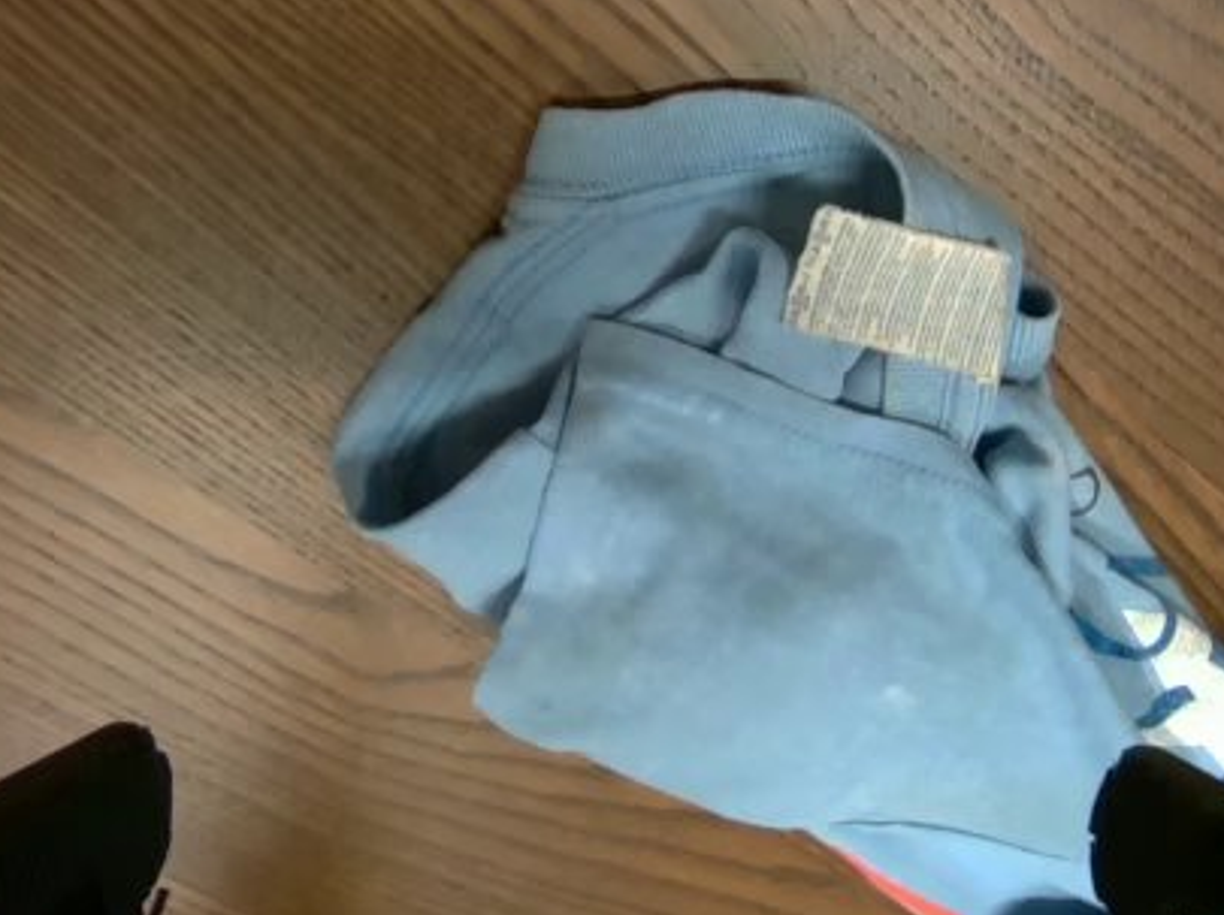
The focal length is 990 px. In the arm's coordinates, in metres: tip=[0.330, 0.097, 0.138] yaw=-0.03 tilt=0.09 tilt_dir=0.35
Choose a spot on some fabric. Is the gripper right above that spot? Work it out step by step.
Fabric: pixel (793, 548)
Going straight down, the gripper lands at: (585, 339)
Gap right in the picture ≈ 0.045 m
Gap up in the picture ≈ -0.044 m
Picture right, in the arm's axes = (cos(yaw), sin(yaw)) = (cos(-0.03), sin(-0.03)) = (1.000, -0.030)
Picture up, in the arm's axes = (-sin(yaw), cos(yaw)) = (0.030, 1.000)
Move = gap right × picture right + gap up × picture up = 0.045 × (1.000, -0.030) + (-0.044) × (0.030, 1.000) = (0.044, -0.045) m
Target = tip + move = (0.330, 0.097) + (0.044, -0.045) = (0.374, 0.052) m
Length of the move = √(0.044² + (-0.045)²) = 0.063 m
Lined up (within 0.02 m)? 0.063 ≥ 0.02, so no
